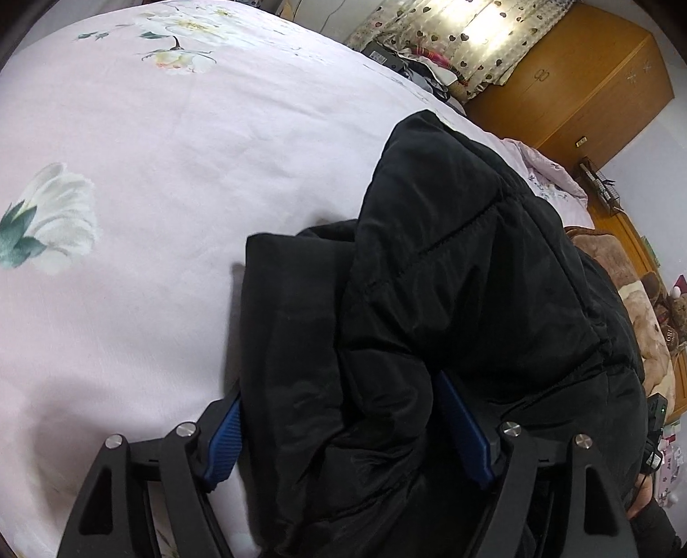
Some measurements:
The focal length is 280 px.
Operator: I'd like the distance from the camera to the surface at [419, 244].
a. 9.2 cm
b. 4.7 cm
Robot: a
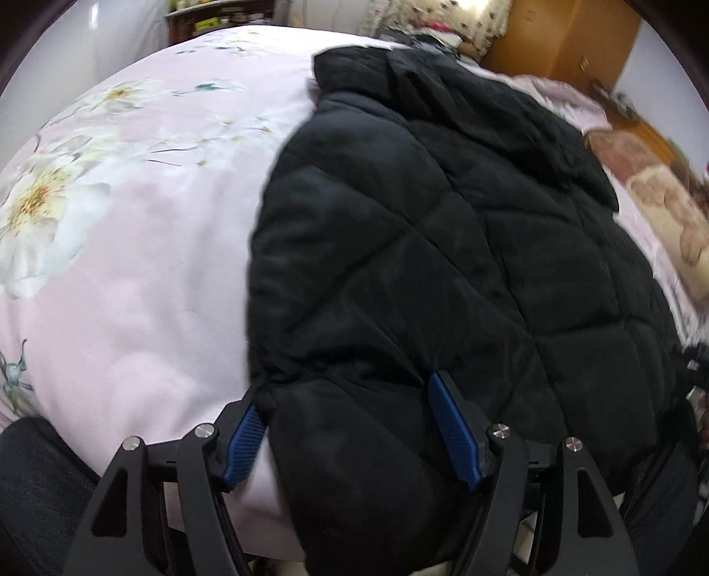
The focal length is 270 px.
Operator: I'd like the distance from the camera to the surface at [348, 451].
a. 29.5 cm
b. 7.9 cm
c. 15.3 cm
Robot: b
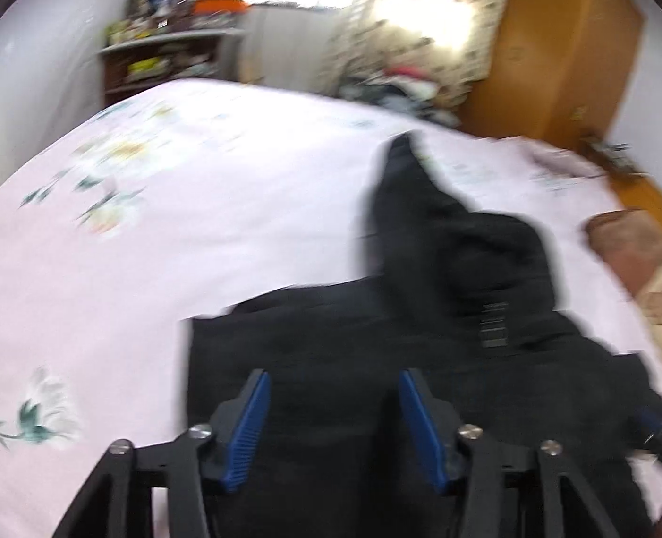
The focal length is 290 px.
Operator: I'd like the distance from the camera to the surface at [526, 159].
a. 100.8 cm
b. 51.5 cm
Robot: a
